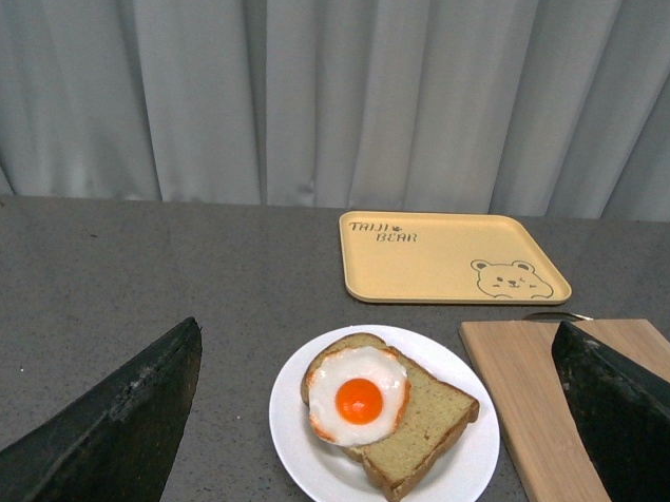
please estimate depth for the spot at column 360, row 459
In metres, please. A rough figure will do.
0.33 m from the camera.

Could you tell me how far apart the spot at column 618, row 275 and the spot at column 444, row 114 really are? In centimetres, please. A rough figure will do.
Straight line: 36 cm.

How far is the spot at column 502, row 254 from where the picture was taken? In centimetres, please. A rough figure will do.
Maybe 66 cm.

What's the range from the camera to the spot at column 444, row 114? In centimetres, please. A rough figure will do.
Close to 67 cm.

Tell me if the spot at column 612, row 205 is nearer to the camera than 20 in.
No

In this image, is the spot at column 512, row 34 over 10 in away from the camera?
Yes

